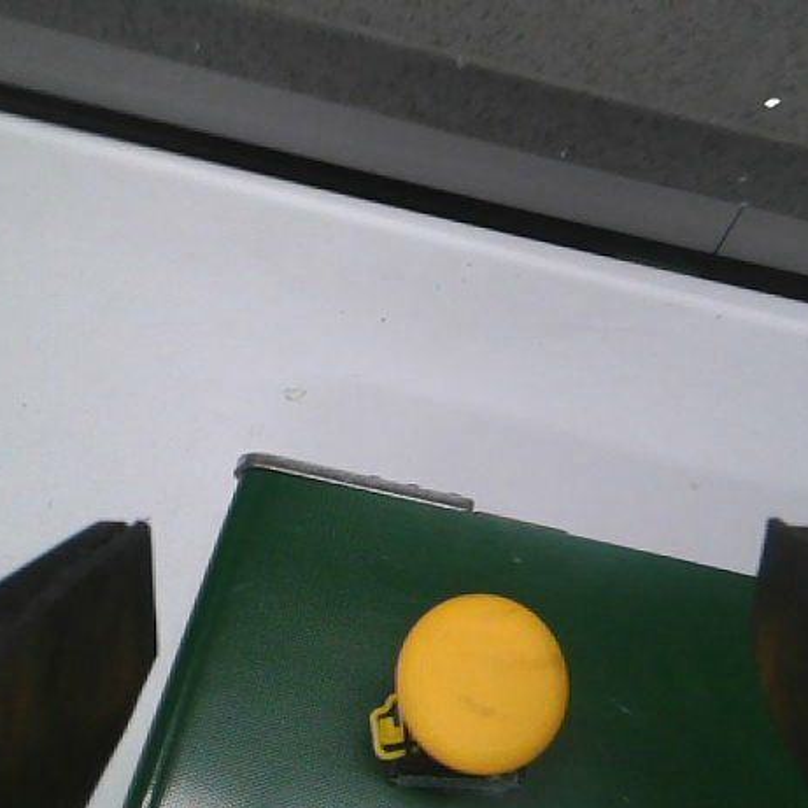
> To grasp the yellow button at (482, 684), what opening width is needed?
Options: 7 centimeters | 4 centimeters
4 centimeters
> camera to the yellow button at (482, 684) distance pls
Options: 15 centimeters | 20 centimeters | 28 centimeters | 10 centimeters
20 centimeters
